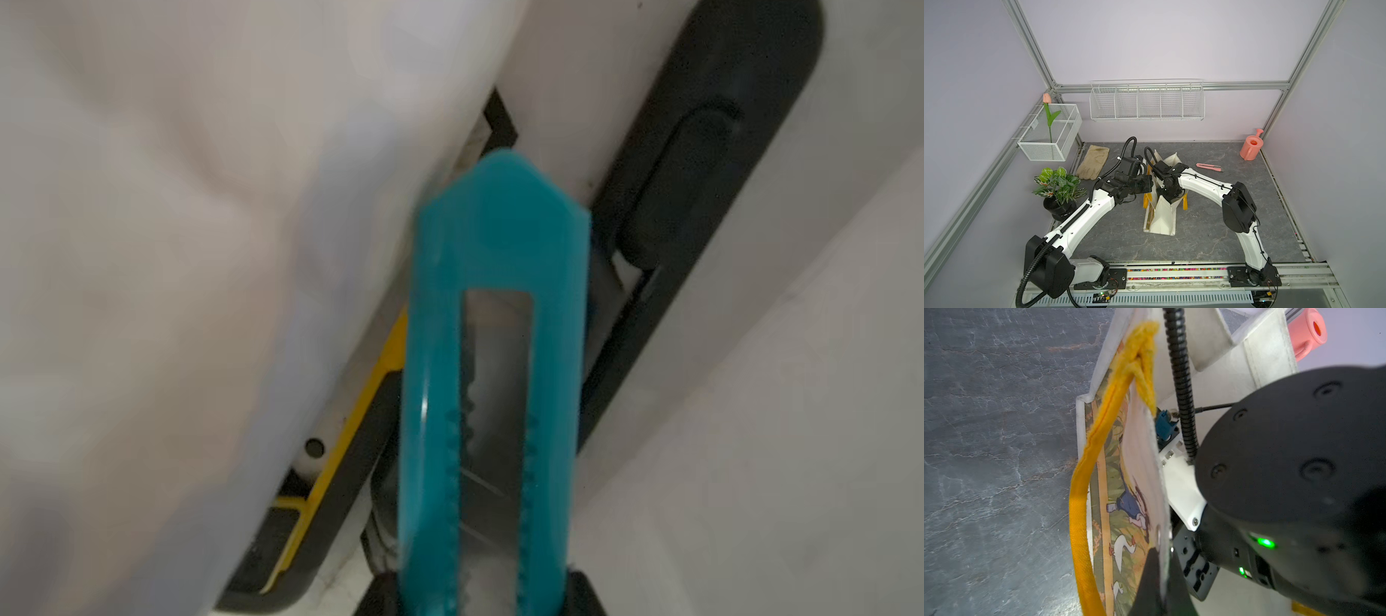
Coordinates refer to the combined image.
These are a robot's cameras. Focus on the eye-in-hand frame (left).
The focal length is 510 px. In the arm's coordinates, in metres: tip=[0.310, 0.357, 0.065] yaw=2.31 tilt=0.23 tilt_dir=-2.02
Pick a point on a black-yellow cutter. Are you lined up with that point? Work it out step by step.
Black-yellow cutter: at (342, 491)
Where the gripper would land: (472, 610)
Offset right in the picture: about -0.040 m
Offset up in the picture: about -0.004 m
Picture right, in the arm's axes = (cos(yaw), sin(yaw)) = (cos(2.31), sin(2.31)) = (-0.674, 0.739)
Picture up, in the arm's axes = (-sin(yaw), cos(yaw)) = (-0.739, -0.674)
Move = offset right * picture right + offset up * picture up = -0.040 * (-0.674, 0.739) + (-0.004) * (-0.739, -0.674) = (0.030, -0.027) m
New position = tip + move = (0.310, 0.357) + (0.030, -0.027) = (0.340, 0.330) m
Distance to move = sqrt(0.030^2 + (-0.027)^2) = 0.040 m
Lined up (within 0.02 m)? 0.040 >= 0.02, so no
